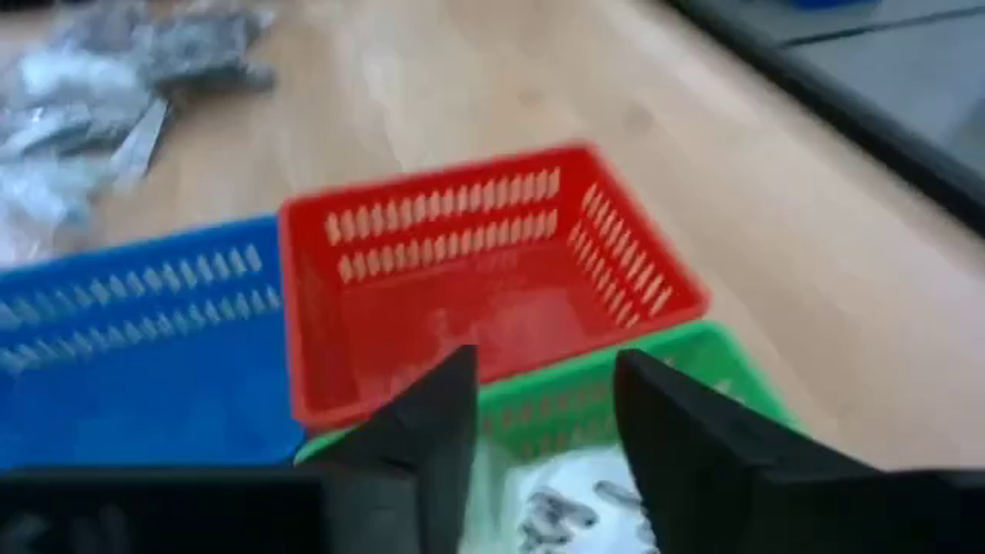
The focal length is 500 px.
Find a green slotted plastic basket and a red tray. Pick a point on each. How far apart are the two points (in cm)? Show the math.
Green slotted plastic basket: at (545, 410), depth ≈ 17.7 cm
Red tray: at (500, 254), depth ≈ 27.3 cm
Offset in the image plane ≈ 6.2 cm
Depth offset = 27.3 − 17.7 = 9.6 cm
Total distance = √(offset in the image plane² + depth offset²) = √(6.2² + 9.6²) = 11.4 cm
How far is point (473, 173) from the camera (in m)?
0.238
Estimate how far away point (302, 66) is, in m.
0.416
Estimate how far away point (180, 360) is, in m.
0.233
